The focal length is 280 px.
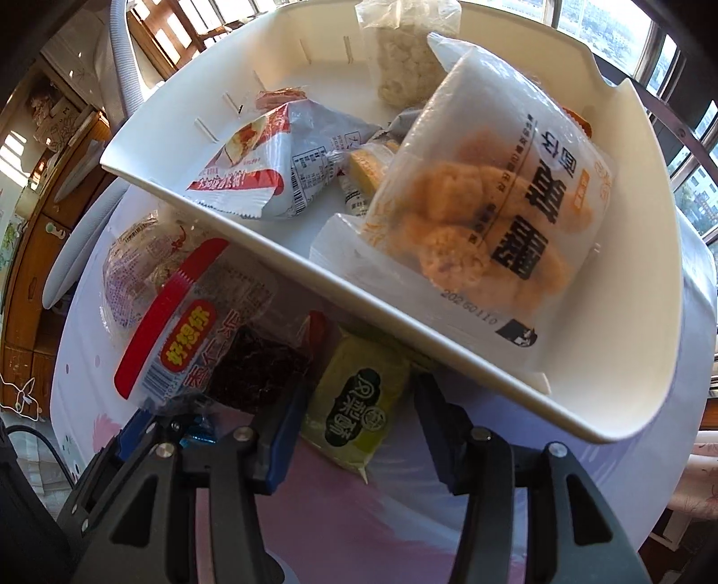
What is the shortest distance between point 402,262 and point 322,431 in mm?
80

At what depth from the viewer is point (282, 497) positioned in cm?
12.3

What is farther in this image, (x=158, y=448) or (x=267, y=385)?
(x=267, y=385)

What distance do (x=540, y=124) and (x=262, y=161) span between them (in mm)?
107

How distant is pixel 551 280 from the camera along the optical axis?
80 mm

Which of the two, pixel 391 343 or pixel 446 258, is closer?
pixel 446 258

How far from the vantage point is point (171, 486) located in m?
0.05

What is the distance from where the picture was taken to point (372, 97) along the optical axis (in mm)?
182

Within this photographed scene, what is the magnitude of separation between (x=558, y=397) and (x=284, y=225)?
0.16m

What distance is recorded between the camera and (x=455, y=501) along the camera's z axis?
10.9 cm

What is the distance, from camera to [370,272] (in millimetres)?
84

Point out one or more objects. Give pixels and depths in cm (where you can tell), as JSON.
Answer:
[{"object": "rice cake pack", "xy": [404, 68]}, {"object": "white bin", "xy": [628, 404]}, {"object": "green packet", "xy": [359, 404], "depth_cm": 11.4}, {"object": "red-and-white bag", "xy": [269, 171], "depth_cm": 9.3}]

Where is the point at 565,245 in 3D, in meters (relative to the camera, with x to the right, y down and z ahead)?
(0.073, -0.023, 0.076)

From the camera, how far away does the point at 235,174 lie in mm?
107

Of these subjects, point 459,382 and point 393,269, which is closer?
point 393,269

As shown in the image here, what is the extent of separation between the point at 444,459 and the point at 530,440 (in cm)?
7.4

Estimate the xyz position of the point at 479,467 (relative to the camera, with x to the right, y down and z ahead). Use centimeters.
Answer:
(3.4, 4.5, 6.3)

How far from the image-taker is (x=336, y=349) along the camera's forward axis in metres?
0.12
